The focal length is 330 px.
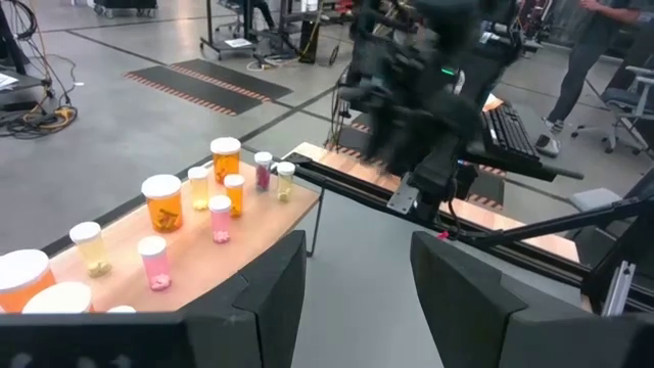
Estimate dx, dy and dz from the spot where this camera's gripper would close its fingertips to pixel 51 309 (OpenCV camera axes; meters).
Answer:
(-0.235, 0.080, 0.156)

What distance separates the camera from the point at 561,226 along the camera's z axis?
623 mm

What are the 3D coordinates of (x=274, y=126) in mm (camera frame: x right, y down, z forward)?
(-490, -537, 2921)

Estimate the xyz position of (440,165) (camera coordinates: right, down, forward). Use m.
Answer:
(0.220, -0.044, 0.656)

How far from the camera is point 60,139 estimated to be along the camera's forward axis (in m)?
2.28

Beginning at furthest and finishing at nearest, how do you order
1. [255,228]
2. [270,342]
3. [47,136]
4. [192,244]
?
[47,136] → [255,228] → [192,244] → [270,342]

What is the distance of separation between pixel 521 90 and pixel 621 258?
15.211 ft

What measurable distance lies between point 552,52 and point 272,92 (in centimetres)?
473.2

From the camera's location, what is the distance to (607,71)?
487.3cm

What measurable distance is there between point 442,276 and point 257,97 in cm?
349.9

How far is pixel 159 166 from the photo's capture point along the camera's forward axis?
86.37 inches

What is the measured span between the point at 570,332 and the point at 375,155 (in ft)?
1.24

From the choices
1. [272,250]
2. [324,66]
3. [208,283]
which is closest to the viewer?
[272,250]

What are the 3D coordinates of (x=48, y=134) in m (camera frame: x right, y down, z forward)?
(-1.985, -0.373, 2.309)

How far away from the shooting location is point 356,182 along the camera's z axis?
85.4 centimetres

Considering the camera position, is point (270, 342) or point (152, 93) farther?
point (152, 93)

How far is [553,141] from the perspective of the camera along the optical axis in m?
1.08

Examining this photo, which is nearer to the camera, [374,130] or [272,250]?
[272,250]

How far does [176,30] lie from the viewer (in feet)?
16.11

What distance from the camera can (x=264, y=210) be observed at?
50.5cm

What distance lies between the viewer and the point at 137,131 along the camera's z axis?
251.7 cm

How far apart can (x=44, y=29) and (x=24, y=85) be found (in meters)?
2.17

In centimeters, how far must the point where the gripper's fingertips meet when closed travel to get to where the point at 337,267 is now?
53.1

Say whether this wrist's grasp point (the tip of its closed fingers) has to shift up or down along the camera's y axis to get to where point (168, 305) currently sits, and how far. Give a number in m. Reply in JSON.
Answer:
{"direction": "down", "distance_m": 0.108}

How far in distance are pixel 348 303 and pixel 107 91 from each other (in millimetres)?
3362

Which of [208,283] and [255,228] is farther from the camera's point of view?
[255,228]

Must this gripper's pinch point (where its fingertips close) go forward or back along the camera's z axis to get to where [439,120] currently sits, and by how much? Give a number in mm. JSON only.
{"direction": "forward", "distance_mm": 243}
